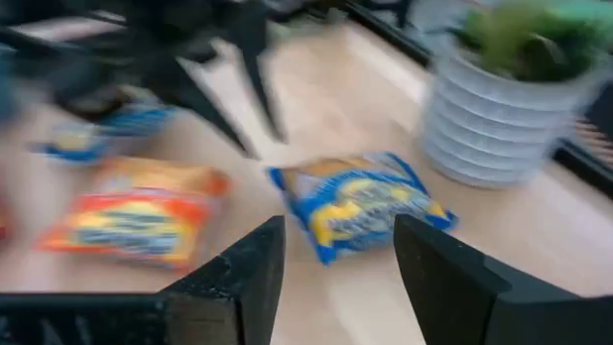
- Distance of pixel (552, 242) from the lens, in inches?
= 11.3
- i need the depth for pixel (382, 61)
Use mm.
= 499
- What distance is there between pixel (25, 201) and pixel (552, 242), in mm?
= 517
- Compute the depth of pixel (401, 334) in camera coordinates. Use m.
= 0.240
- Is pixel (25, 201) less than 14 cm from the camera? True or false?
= false
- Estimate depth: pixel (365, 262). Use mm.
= 279
